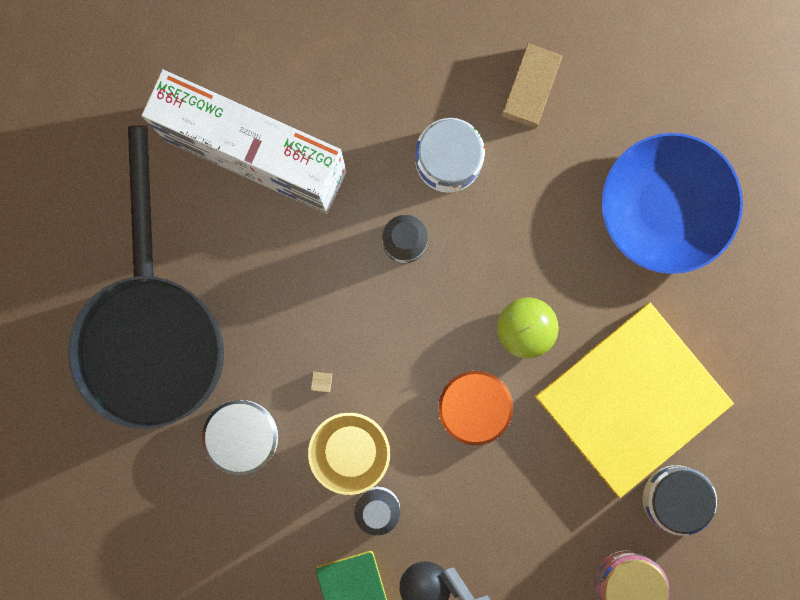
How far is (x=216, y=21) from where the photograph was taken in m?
2.95

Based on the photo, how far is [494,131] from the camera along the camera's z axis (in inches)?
115.94

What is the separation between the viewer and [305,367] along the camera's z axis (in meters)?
2.94

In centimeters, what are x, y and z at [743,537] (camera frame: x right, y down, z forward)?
(39.3, 27.2, 292.9)

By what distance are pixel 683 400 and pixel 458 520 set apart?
29.1 centimetres

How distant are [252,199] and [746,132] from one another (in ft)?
1.88

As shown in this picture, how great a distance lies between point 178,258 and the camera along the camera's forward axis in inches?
115.74

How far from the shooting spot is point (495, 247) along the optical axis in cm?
294.0

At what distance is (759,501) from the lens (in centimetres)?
293.1

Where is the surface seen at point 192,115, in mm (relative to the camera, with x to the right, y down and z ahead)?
(-215, -192, 2657)

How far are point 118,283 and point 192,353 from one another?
0.460 feet

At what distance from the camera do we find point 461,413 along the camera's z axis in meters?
2.90

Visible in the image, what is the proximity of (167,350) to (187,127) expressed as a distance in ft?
1.20

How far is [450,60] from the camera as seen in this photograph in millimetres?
2948
